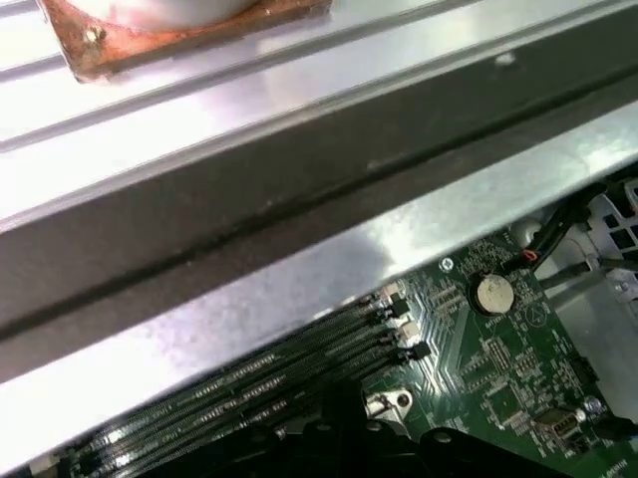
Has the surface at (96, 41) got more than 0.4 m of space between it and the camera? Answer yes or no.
no

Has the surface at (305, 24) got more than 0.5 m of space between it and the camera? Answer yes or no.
no

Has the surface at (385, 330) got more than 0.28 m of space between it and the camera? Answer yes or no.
no

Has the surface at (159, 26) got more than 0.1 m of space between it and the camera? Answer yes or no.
yes

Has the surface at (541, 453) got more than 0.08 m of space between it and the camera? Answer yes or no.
yes

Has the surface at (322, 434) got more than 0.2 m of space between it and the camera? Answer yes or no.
no

